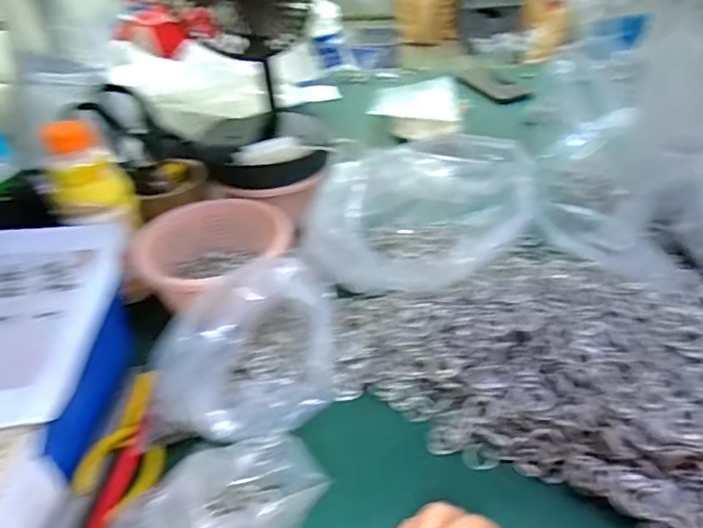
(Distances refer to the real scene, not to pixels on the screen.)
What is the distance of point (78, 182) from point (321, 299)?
26.3 centimetres

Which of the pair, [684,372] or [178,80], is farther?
[178,80]

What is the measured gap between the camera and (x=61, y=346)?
0.421 m

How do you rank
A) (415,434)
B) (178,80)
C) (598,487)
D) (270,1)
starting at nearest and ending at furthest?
(598,487) → (415,434) → (270,1) → (178,80)

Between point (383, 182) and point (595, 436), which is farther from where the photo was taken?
point (383, 182)

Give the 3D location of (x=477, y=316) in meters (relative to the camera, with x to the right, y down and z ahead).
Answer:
(0.113, 0.047, 0.474)

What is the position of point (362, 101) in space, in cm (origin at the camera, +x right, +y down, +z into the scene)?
(2.2, -30.4, 101.0)

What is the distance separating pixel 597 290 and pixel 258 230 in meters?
0.362

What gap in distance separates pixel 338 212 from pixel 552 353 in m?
0.225

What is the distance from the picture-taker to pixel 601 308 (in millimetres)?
463

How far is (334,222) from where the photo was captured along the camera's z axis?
49.9 centimetres

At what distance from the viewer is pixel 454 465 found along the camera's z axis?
0.431 meters

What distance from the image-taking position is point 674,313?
45.0 centimetres

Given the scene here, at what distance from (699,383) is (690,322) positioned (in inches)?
2.52

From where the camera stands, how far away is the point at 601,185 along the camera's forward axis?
2.069ft

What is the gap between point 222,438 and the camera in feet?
1.320

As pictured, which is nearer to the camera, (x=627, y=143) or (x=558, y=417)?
(x=558, y=417)

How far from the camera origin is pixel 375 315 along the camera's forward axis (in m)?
0.527

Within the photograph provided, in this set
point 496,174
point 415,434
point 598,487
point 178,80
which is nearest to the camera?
point 598,487

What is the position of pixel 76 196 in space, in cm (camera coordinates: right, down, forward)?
(-26.4, -6.5, 53.8)

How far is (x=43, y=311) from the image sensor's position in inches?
17.85

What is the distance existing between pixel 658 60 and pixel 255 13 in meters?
0.444

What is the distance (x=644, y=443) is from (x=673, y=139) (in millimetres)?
327
